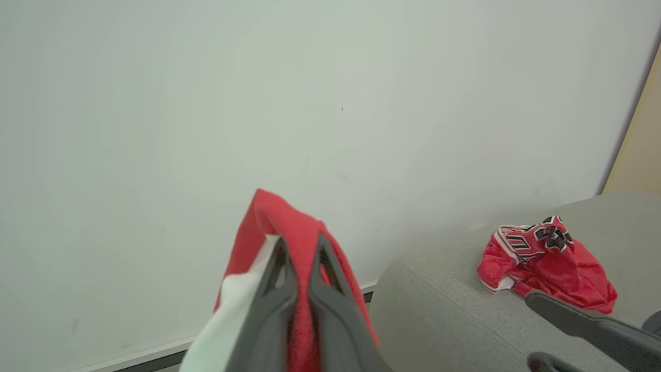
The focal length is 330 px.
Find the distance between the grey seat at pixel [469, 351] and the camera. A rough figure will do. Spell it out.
Fifty-two centimetres.
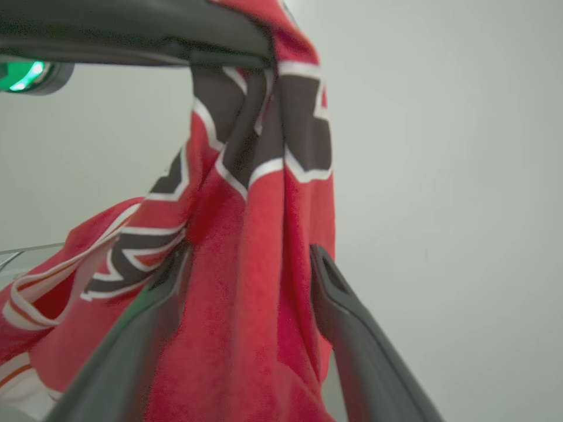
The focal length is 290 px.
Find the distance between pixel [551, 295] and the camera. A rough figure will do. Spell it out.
Forty-eight centimetres.
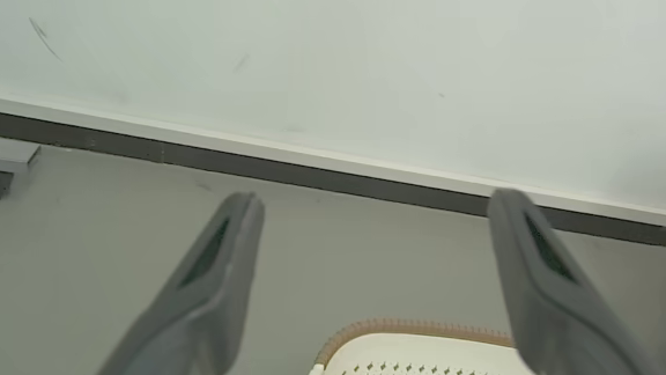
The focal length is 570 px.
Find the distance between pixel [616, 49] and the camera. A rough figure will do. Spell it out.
Seventy-two centimetres.
